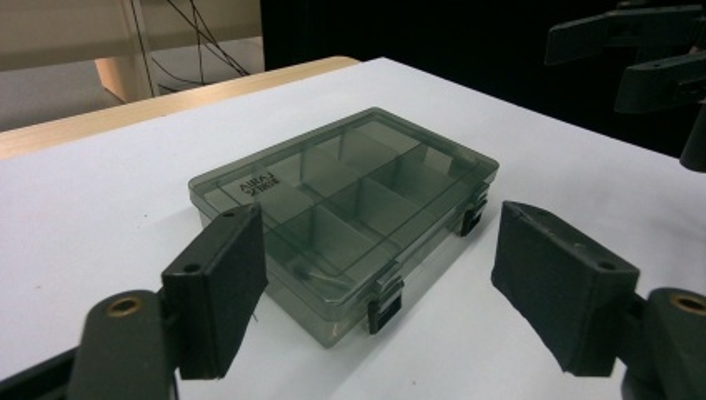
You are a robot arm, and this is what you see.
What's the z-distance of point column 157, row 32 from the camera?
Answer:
141.1 centimetres
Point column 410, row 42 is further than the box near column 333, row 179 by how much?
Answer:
74.6 centimetres
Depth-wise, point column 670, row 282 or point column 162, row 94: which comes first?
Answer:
Point column 670, row 282
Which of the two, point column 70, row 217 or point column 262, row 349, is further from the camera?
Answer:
Point column 70, row 217
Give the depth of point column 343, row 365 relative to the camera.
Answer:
19.5 centimetres
